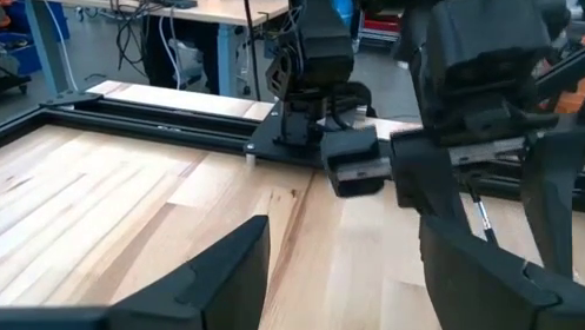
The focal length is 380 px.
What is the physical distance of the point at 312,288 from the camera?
31.8 centimetres

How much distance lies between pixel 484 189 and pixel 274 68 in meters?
0.286

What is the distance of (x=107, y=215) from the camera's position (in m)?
0.387

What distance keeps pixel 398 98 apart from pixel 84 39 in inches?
107.09

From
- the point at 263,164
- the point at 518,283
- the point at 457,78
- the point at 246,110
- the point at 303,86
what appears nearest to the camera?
the point at 518,283

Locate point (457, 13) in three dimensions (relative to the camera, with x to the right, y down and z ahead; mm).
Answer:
(73, -67, 166)

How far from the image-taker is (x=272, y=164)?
19.13 inches

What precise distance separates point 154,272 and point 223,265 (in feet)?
0.929

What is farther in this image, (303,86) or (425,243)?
(303,86)

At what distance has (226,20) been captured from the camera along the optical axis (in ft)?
5.255

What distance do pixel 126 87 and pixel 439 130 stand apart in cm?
60.1

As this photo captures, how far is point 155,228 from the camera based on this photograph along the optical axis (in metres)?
0.374

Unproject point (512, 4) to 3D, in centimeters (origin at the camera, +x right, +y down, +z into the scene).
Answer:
(9.6, -7.0, 16.0)

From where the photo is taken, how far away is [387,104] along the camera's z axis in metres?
2.689

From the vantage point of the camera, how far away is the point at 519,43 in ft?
0.508

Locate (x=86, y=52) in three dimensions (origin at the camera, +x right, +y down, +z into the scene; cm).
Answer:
(-164.2, -89.8, 311.8)

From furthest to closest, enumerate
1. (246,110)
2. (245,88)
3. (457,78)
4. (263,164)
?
(245,88) → (246,110) → (263,164) → (457,78)

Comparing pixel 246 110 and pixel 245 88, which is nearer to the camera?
pixel 246 110

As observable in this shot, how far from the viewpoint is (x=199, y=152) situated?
0.501 meters

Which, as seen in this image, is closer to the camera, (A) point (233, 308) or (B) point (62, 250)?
(A) point (233, 308)

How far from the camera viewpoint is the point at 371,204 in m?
0.421

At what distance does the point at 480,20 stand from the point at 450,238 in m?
0.119

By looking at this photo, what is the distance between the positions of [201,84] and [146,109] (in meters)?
1.794
